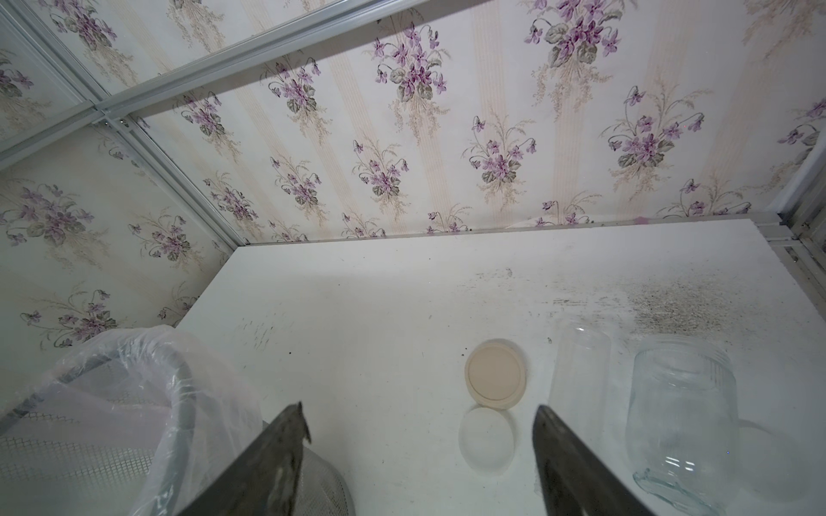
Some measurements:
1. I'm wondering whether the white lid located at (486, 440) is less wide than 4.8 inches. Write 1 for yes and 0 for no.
1
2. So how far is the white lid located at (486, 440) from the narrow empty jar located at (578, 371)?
I'd say 5.7 inches.
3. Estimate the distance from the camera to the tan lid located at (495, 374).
Looks like 15.6 inches.
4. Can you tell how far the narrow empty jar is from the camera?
14.8 inches from the camera.
